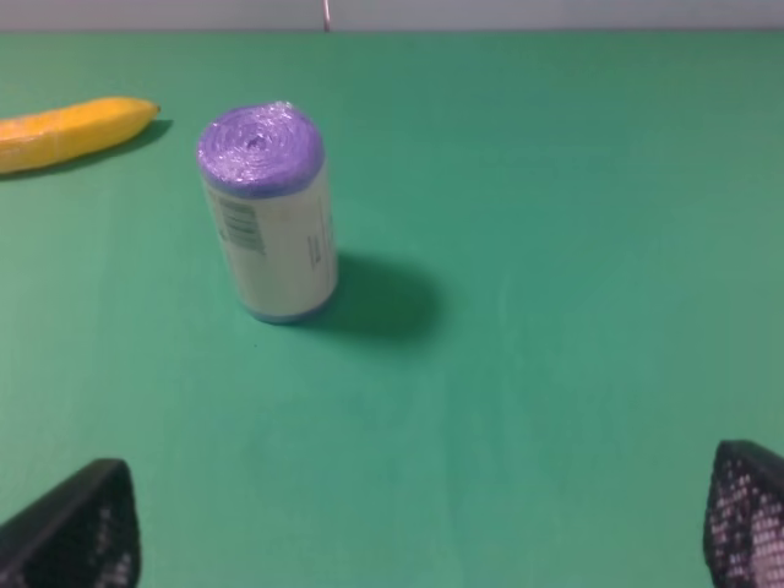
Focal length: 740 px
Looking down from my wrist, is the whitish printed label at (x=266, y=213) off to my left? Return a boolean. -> true
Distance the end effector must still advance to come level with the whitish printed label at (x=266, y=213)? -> 260 millimeters
